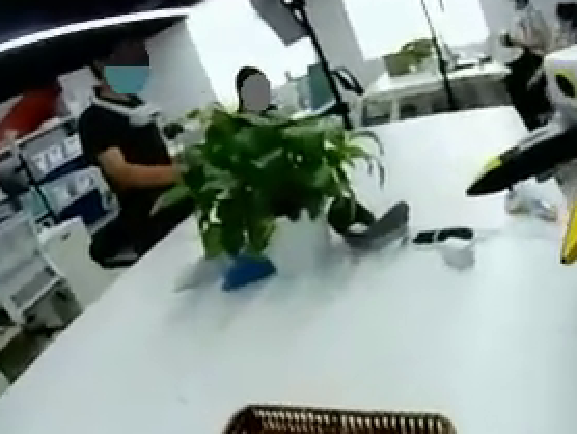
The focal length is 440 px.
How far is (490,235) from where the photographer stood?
0.750 meters

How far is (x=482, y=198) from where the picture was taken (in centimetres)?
90.8

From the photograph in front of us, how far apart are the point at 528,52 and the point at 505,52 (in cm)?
21.3

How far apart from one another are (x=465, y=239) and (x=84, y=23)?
4.782 m

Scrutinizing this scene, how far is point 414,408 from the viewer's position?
447mm

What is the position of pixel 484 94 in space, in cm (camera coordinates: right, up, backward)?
(137.3, 94.4, -285.2)

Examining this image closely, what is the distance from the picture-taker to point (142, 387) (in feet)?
2.175

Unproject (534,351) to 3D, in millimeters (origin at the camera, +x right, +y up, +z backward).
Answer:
(305, -143, -461)

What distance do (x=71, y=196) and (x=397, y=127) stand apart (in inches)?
175.13

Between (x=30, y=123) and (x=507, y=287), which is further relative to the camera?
(x=30, y=123)

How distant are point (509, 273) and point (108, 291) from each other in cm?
101.6

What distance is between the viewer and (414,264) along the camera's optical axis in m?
0.741

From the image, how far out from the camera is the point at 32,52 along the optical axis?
483.2 centimetres

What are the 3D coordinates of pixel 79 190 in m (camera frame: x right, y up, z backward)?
(-2.560, 0.453, -5.094)

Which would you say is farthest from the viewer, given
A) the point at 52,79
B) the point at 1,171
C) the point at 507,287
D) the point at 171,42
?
the point at 171,42

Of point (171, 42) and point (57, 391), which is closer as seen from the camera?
point (57, 391)

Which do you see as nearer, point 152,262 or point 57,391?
point 57,391

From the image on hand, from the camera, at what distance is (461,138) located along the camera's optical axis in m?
1.375

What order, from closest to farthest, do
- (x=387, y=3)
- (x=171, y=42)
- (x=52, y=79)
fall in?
(x=387, y=3) → (x=52, y=79) → (x=171, y=42)

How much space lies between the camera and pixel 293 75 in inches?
215.19

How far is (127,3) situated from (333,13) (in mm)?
2485

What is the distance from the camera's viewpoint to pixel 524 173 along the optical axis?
1.197 feet

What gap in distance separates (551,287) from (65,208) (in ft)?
17.443
